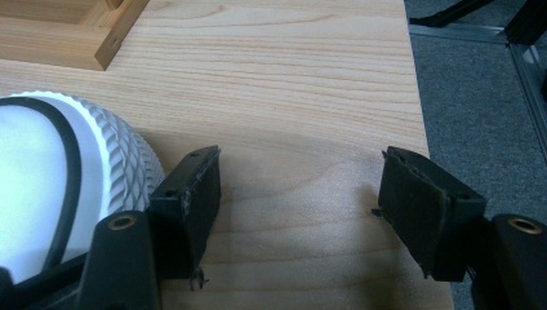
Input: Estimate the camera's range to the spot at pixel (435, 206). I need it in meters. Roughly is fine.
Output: 0.07 m
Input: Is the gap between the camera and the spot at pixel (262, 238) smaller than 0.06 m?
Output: No
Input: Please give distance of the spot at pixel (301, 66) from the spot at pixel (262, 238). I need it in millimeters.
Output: 88 mm
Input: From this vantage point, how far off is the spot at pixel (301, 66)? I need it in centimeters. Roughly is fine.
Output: 14 cm
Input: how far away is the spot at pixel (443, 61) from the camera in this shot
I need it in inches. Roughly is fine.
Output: 38 in
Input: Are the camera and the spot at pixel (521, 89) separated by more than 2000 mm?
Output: No
